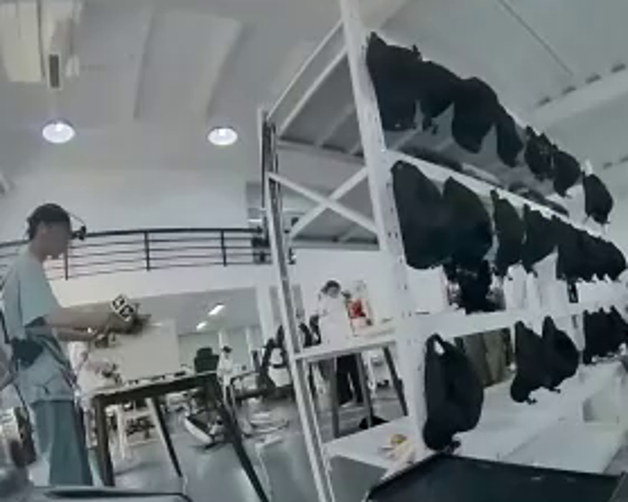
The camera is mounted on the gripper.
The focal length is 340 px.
estimated depth of pixel (477, 272) (cm): 86.6
camera distance pixel (432, 267) minus the box at (502, 498) (cm): 54.3
pixel (364, 288) distance from viewpoint (cm): 108.6
